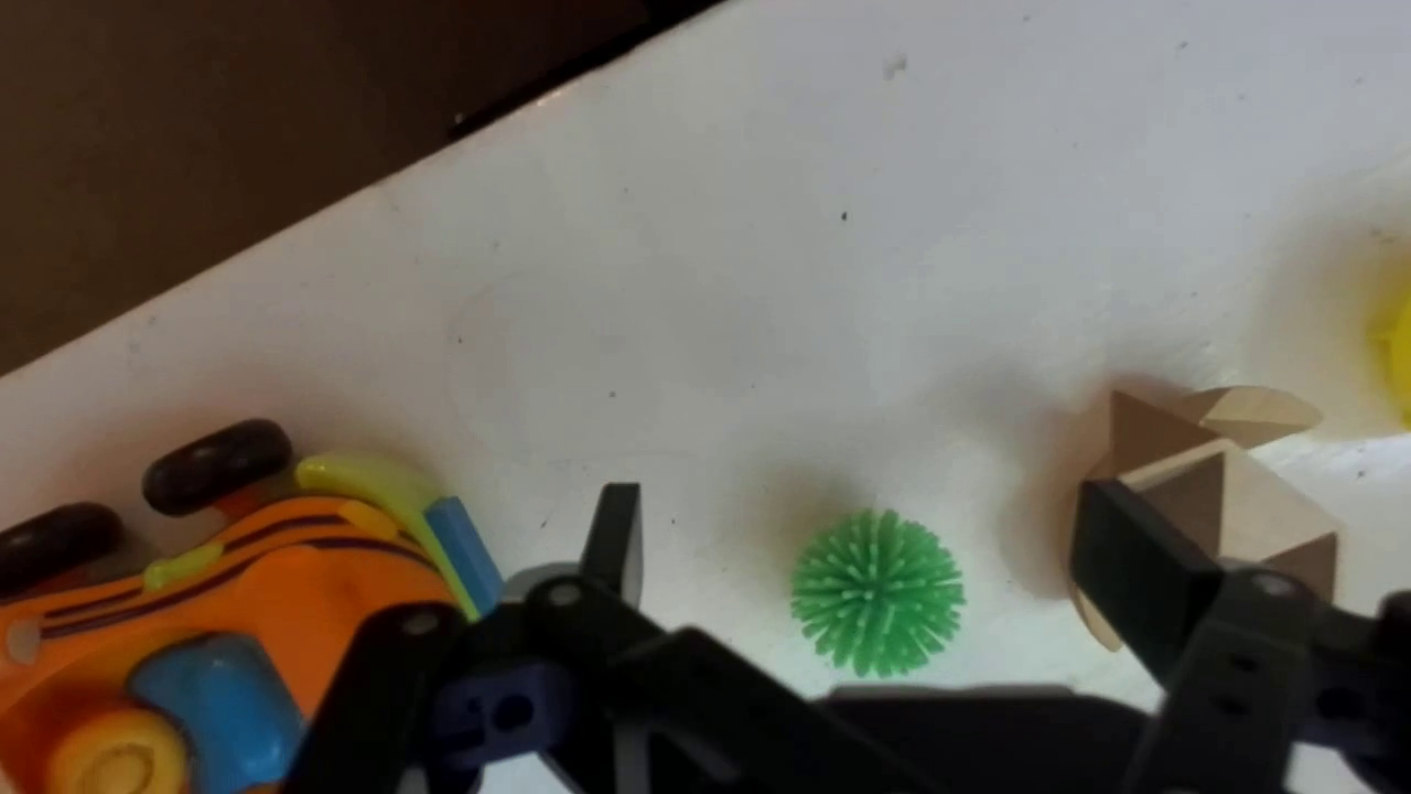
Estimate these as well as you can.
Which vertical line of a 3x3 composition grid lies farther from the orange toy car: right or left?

right

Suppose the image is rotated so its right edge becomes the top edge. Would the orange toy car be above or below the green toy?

below

